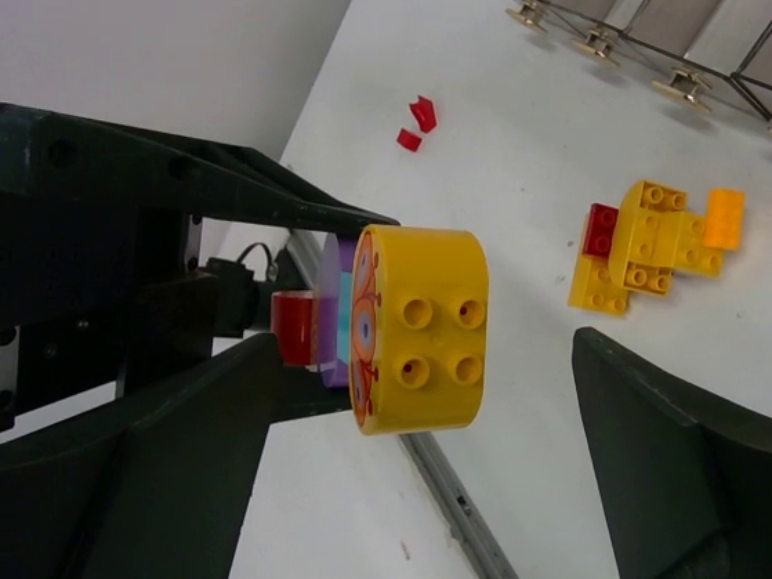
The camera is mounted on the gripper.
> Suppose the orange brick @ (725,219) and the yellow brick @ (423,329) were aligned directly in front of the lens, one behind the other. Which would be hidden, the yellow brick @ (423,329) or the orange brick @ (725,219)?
the orange brick
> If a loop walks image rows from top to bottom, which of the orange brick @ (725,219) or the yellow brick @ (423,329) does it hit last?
the yellow brick
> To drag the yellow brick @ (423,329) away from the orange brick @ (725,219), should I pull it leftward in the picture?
yes
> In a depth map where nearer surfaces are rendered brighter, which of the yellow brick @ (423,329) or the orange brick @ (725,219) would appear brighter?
the yellow brick
